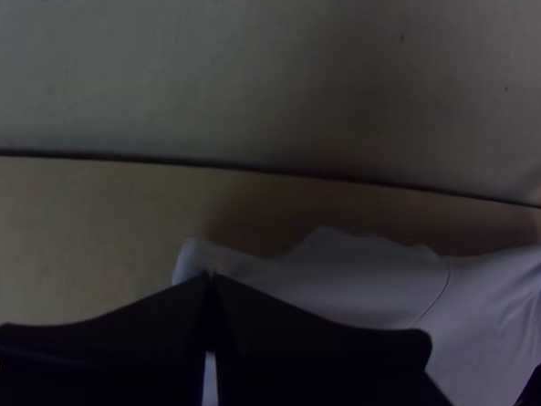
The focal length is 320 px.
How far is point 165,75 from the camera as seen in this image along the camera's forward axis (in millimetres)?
189

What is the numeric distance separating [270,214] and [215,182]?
5.1cm

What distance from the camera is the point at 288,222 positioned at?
0.844 ft

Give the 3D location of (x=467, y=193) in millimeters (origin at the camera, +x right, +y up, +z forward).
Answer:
(289, 12, 392)

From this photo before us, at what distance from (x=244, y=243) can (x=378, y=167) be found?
0.17 metres

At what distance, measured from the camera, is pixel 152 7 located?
5.70 inches

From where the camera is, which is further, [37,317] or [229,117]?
[229,117]

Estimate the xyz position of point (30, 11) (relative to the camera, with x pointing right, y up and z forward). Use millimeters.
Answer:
(-135, 117, 120)

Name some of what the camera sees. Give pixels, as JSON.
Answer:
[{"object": "shirt", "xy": [358, 276]}]

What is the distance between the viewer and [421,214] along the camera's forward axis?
0.32 metres

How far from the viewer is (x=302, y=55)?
0.19 m

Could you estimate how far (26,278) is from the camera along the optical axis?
164mm

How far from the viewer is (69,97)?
7.31 inches

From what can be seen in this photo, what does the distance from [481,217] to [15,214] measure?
52.2 centimetres

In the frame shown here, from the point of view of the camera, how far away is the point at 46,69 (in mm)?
160

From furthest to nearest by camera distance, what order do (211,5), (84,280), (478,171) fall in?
(478,171)
(84,280)
(211,5)

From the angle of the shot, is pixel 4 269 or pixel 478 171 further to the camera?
pixel 478 171

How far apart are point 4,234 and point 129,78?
0.15 metres
